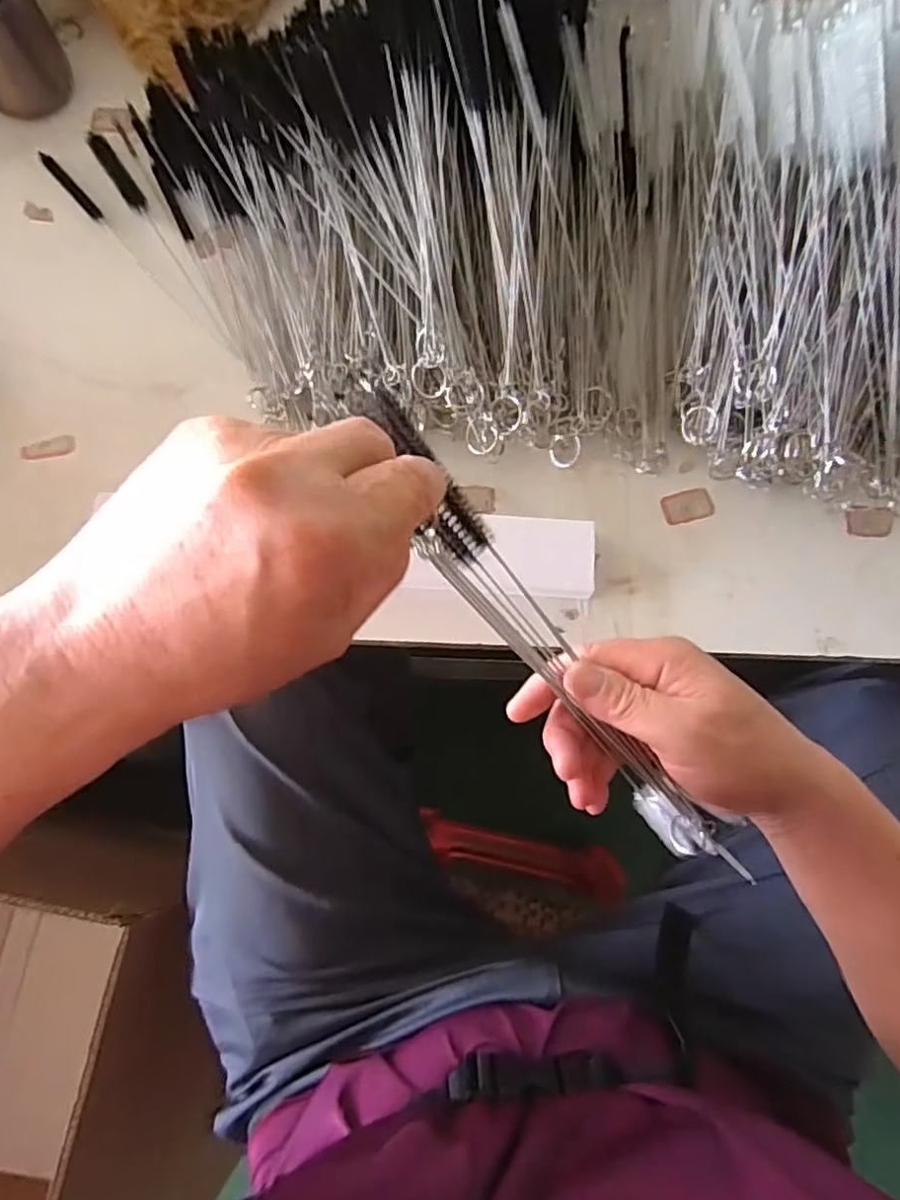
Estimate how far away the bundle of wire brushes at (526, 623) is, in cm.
30.9
